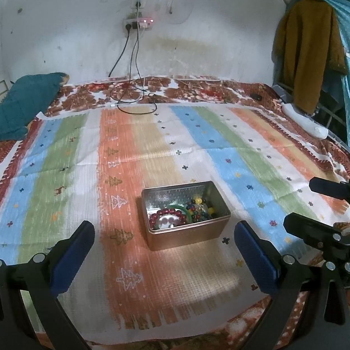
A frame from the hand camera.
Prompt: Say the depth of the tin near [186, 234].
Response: 11 in.

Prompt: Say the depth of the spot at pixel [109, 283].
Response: 9 in.

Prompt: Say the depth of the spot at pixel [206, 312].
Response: 8 in.

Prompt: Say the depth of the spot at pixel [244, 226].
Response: 4 in.

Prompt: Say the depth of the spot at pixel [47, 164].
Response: 16 in.

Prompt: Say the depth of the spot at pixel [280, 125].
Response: 33 in.

